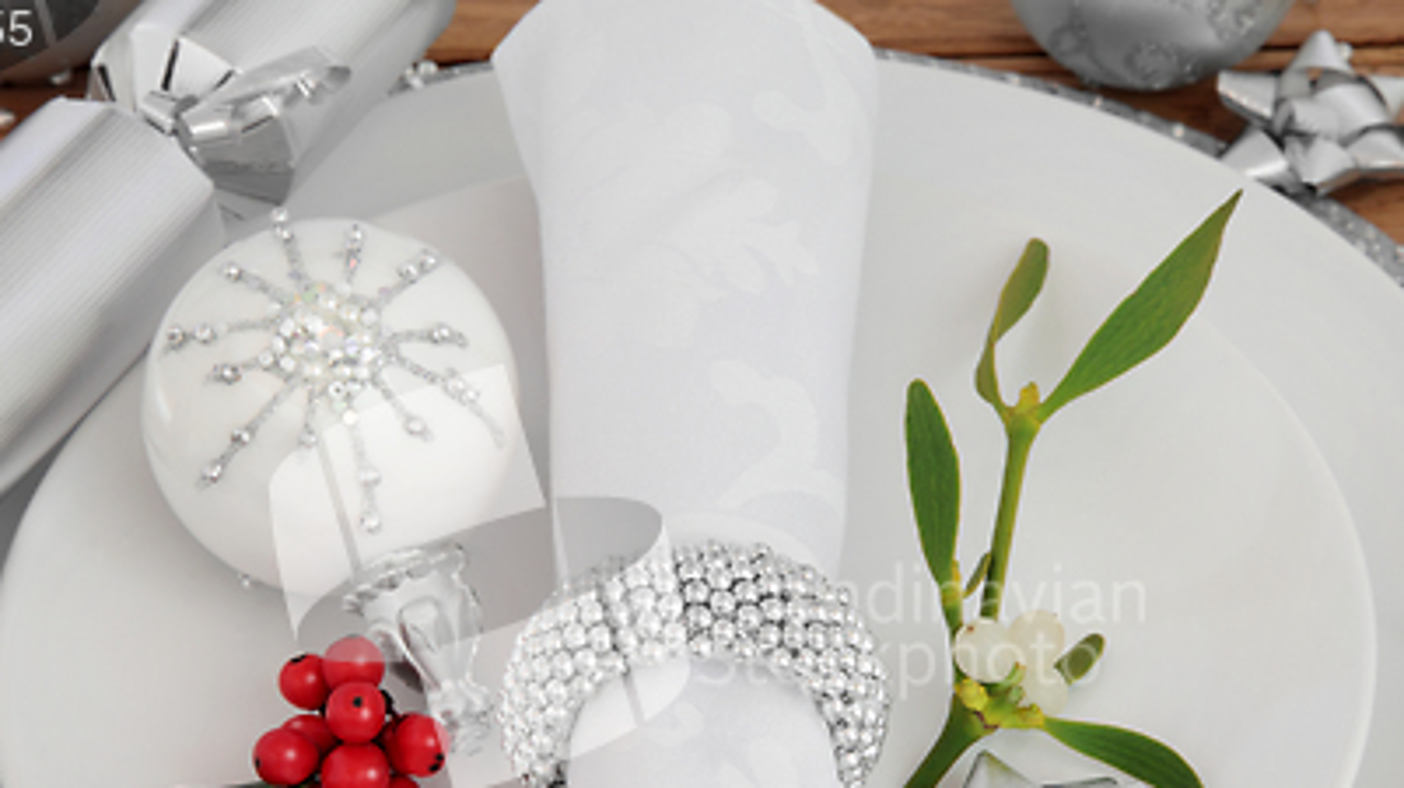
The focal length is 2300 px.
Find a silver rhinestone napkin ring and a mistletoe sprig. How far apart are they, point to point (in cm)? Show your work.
Silver rhinestone napkin ring: at (691, 628), depth ~ 32.9 cm
Mistletoe sprig: at (940, 492), depth ~ 35.1 cm
Gap across the image ~ 4.3 cm
Depth gap = 35.1 - 32.9 = 2.2 cm
Distance = sqrt(gap across the image**2 + depth gap**2) = sqrt(4.3**2 + 2.2**2) = 4.8 cm
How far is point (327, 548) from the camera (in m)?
0.370
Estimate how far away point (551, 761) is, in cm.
33.6
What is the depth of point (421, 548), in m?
0.375
